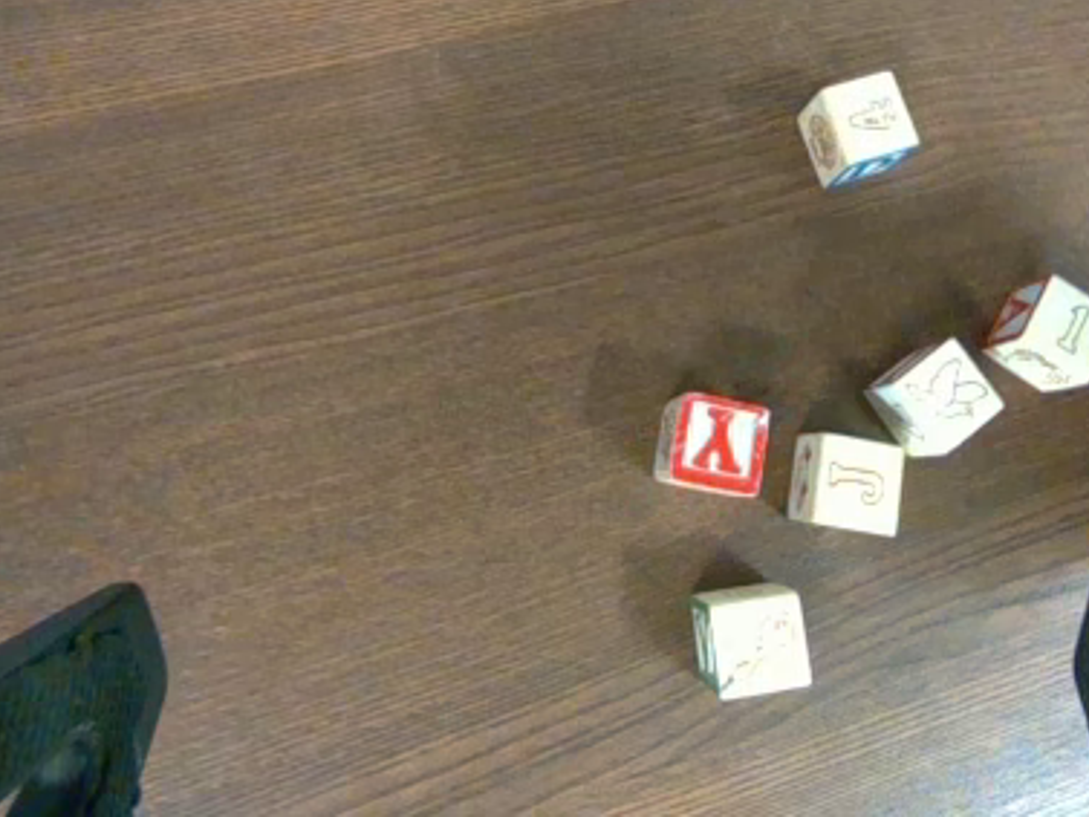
Range to the red-faced cube at <712, 451>? In inches, please. A rough figure will do. -> I'd say 12 inches.
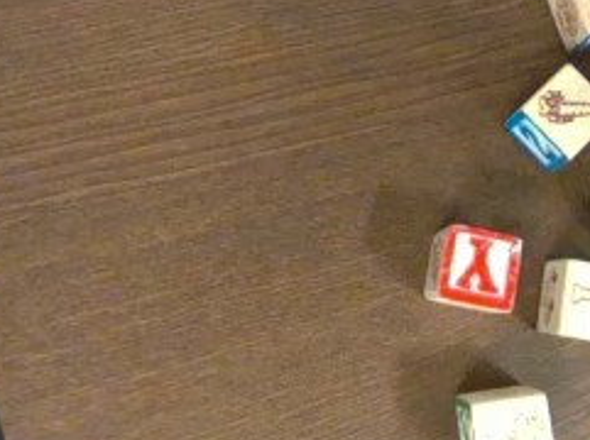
Range to the red-faced cube at <476, 255>? In inches, please. A rough figure will do. -> I'd say 12 inches.
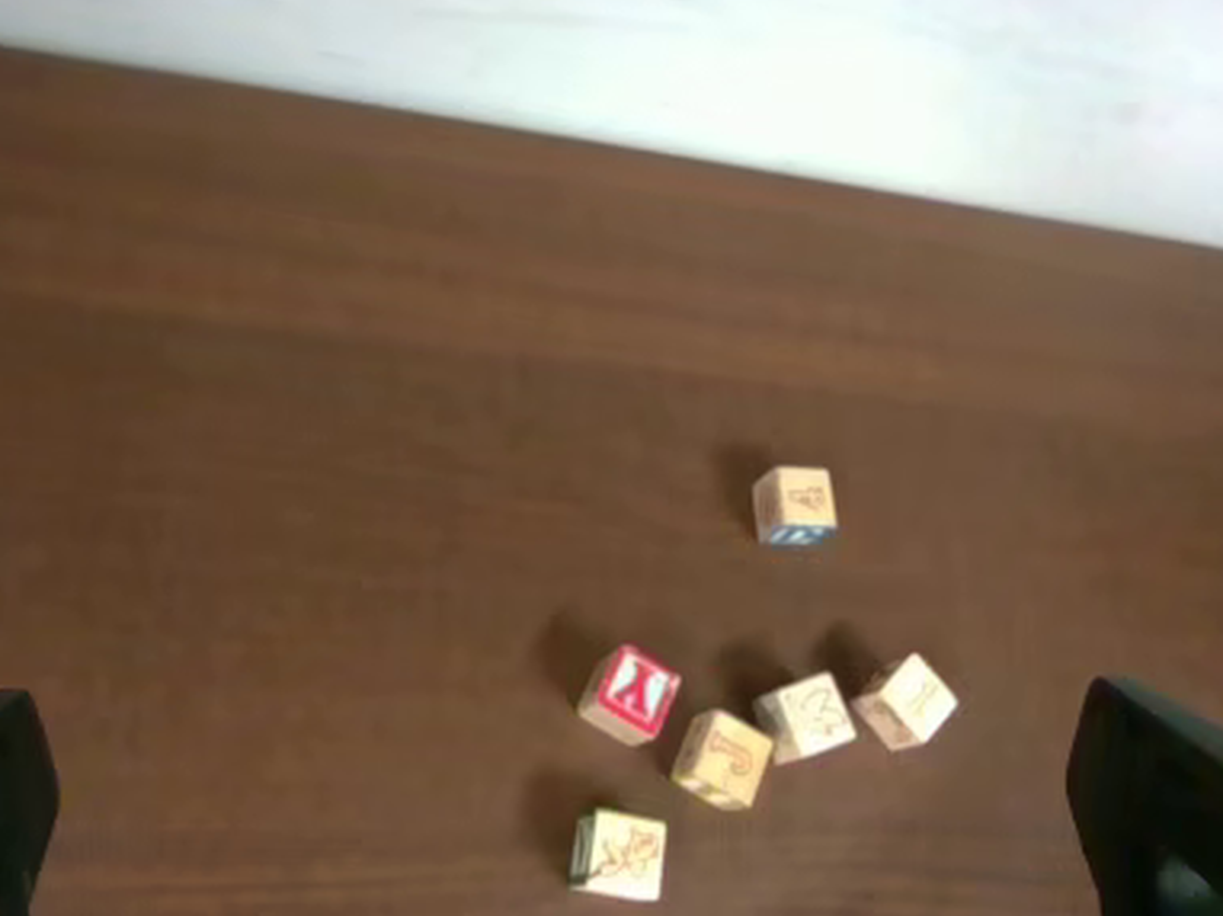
Range to the red-faced cube at <635, 690>? In inches, please. A rough figure will do. -> I'd say 18 inches.
